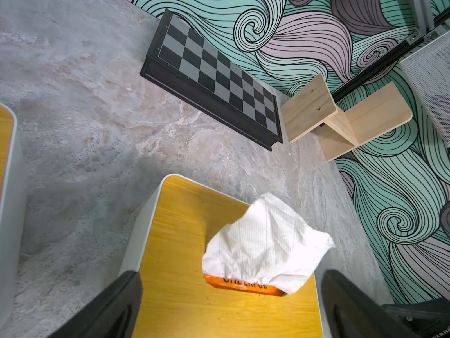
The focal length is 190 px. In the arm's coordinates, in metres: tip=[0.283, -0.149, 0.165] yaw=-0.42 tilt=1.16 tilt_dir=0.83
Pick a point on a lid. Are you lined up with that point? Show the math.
Lid: at (180, 233)
Where the gripper would land if it went straight down: (179, 288)
Gap right in the picture ≈ -0.005 m
Gap up in the picture ≈ 0.036 m
Picture right, in the arm's axes = (cos(yaw), sin(yaw)) = (cos(-0.42), sin(-0.42)) = (0.913, -0.408)
Picture up, in the arm's axes = (-sin(yaw), cos(yaw)) = (0.408, 0.913)
Move = gap right × picture right + gap up × picture up = -0.005 × (0.913, -0.408) + 0.036 × (0.408, 0.913) = (0.010, 0.035) m
Goal = tip + move = (0.283, -0.149) + (0.010, 0.035) = (0.293, -0.114) m
Length of the move = √(0.010² + 0.035²) = 0.036 m
Lined up (within 0.02 m)? 0.036 ≥ 0.02, so no
